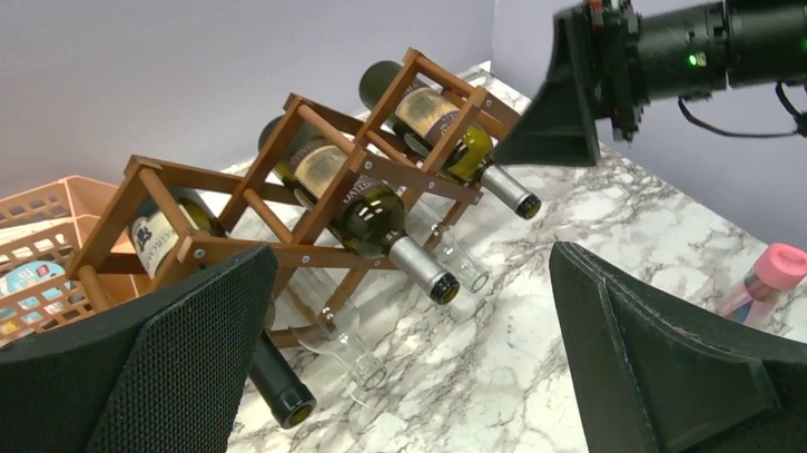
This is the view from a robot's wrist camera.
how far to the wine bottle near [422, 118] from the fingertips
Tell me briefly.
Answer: Measured from the fingertips, the wine bottle near [422, 118] is 43.2cm away.
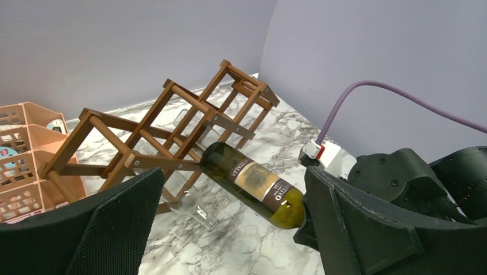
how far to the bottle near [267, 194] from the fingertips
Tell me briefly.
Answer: Measured from the fingertips, the bottle near [267, 194] is 26.7cm away.
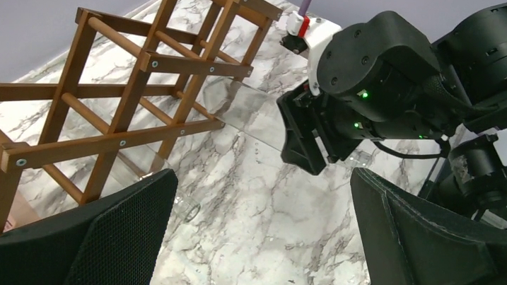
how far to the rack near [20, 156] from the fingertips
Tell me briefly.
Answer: Measured from the fingertips, the rack near [20, 156] is 24.8cm away.
